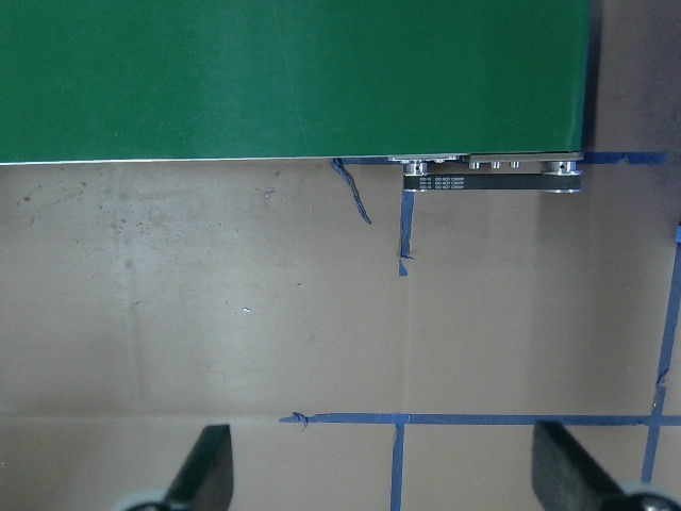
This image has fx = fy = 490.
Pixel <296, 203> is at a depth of 424 millimetres.
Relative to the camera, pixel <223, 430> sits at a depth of 142 millimetres.
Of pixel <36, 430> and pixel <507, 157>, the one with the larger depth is pixel <36, 430>.
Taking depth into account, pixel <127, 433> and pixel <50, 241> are 194 millimetres apart.
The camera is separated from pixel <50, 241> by 435 millimetres.
